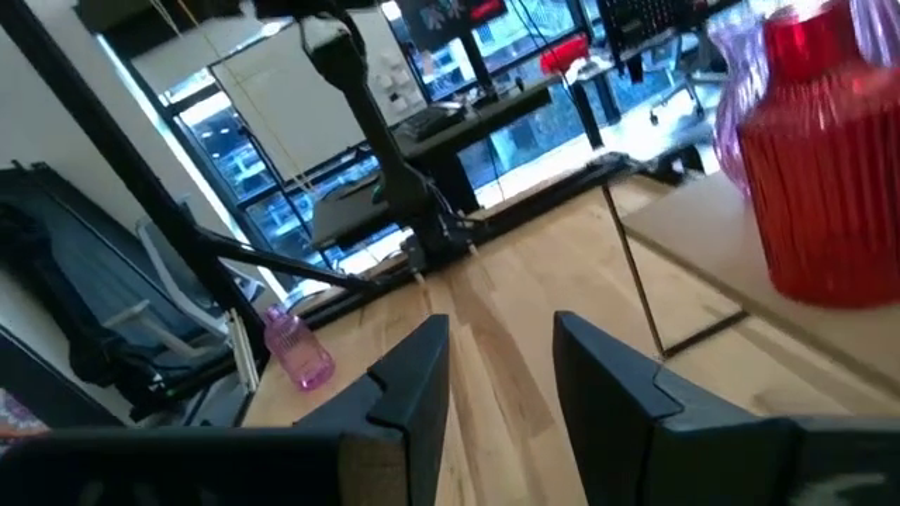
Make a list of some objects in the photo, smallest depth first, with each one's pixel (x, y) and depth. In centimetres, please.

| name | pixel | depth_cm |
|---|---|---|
| red glass vase | [820, 149] | 17.5 |
| purple glass vase | [740, 41] | 25.5 |
| pink glass bottle | [287, 336] | 63.1 |
| office chair | [184, 290] | 231.9 |
| red bag | [560, 58] | 287.5 |
| office chair | [684, 73] | 344.9 |

